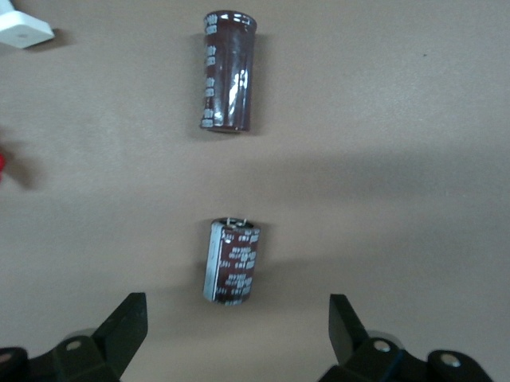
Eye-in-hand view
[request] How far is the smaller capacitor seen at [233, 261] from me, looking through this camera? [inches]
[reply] 7.0 in
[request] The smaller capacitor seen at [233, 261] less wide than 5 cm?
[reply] yes
